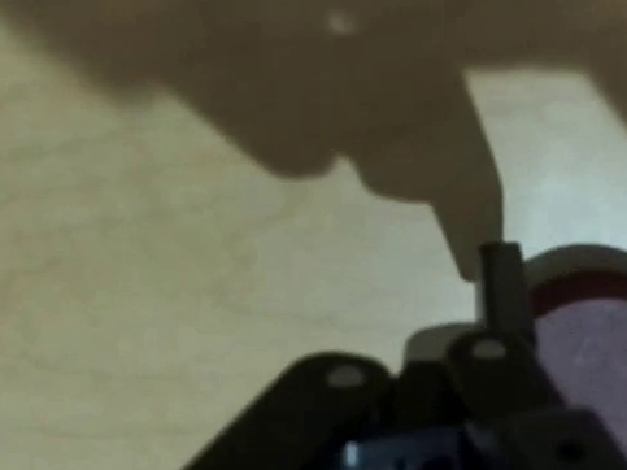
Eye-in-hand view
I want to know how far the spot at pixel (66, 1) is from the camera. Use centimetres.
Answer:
17.4 centimeters.
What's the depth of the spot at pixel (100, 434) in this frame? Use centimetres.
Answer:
20.7 centimeters.
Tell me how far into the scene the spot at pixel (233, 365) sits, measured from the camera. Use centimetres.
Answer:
19.7 centimeters.
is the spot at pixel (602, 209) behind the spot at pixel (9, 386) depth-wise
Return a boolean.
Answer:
False
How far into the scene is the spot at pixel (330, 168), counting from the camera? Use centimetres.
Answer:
17.9 centimeters.
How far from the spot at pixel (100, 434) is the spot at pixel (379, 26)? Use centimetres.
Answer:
10.3 centimeters.
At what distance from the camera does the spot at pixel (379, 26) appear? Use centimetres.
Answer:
16.8 centimeters.
